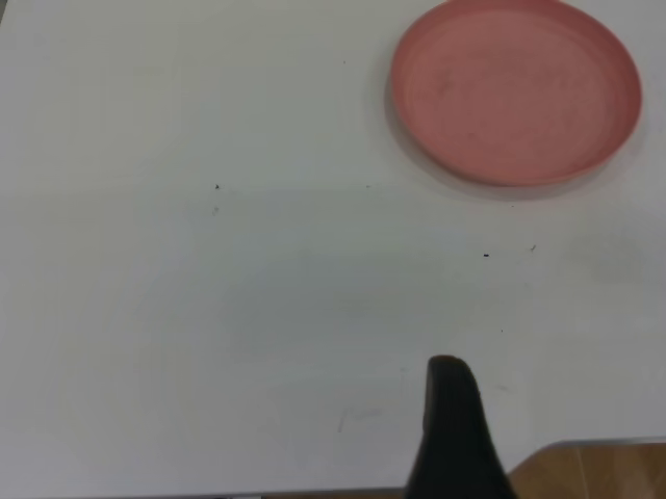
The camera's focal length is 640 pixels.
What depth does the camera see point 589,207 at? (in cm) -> About 48.2 centimetres from the camera.
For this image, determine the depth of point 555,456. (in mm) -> Looks like 408 millimetres.
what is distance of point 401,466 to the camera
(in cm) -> About 40.5 centimetres from the camera.
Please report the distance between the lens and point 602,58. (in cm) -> Maybe 54.3 centimetres.
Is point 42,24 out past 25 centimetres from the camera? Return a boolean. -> True
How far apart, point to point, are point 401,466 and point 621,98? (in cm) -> I'd say 34.3 centimetres.
